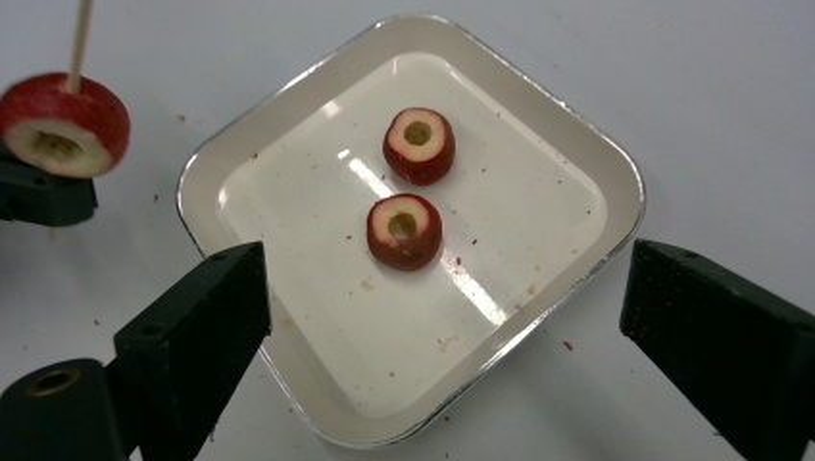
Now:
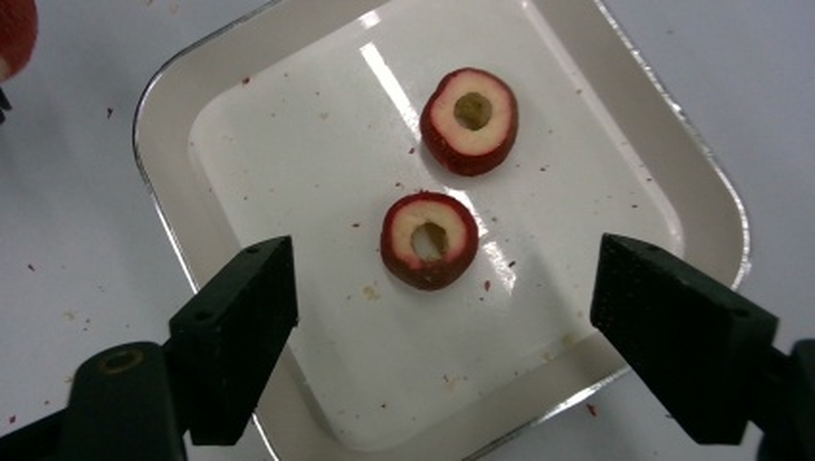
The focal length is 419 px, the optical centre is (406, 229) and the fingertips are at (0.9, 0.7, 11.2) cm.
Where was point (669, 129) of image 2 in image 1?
[564, 120]
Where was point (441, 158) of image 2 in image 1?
[403, 173]
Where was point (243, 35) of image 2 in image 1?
[251, 123]
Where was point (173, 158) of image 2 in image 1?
[206, 216]
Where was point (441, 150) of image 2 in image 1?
[400, 164]
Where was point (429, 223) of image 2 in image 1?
[400, 215]
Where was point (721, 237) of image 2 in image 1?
[623, 183]
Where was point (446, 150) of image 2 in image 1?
[404, 163]
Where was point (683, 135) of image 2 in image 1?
[573, 120]
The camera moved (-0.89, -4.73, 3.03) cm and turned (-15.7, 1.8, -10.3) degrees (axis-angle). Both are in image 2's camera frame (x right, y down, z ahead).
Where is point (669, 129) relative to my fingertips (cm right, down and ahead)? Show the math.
In image 1: (564, 120)
Lens distortion: small
With the camera's turn undone = (564, 120) rotated by (15.7, -1.8, 10.3) degrees = (595, 21)
Parallax in y = 21 - 129 = -108 px
Pixels from centre = 21 - 229 = -208 px
Depth = (focal length * move down - pixels from centre * move ahead) / parallax = (419 * (-4.73) - (-208) * 3.03) / (-108) = (-1981.87 - (-630.24)) / (-108) = -1351.63 / (-108) = 12.5 cm
Right of the camera = (x - centre x) * depth / focal length = (669 - 406) * 12.5 / 419 = 7.8 cm
Down from the camera = (y - centre y) * depth / focal length = (129 - 229) * 12.5 / 419 = -3.0 cm
Offset = (right, down, depth) - fingertips = (7.8, -3.0, 12.5) - (0.9, 0.7, 11.2) = (6.9, -3.7, 1.3) cm
Between the fingers? no
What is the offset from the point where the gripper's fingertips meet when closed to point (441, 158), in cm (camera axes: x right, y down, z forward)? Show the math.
In image 1: (403, 173)
Lens distortion: small
With the camera's turn undone = (403, 173) rotated by (15.7, -1.8, 10.3) degrees = (411, 48)
Parallax in y = 48 - 158 = -110 px
Pixels from centre = 48 - 229 = -181 px
Depth = (focal length * move down - pixels from centre * move ahead) / parallax = (419 * (-4.73) - (-181) * 3.03) / (-110) = (-1981.87 - (-548.43)) / (-110) = -1433.44 / (-110) = 13.0 cm
Right of the camera = (x - centre x) * depth / focal length = (441 - 406) * 13.0 / 419 = 1.1 cm
Down from the camera = (y - centre y) * depth / focal length = (158 - 229) * 13.0 / 419 = -2.2 cm
Offset = (right, down, depth) - fingertips = (1.1, -2.2, 13.0) - (0.9, 0.7, 11.2) = (0.2, -2.9, 1.8) cm
Between the fingers? no
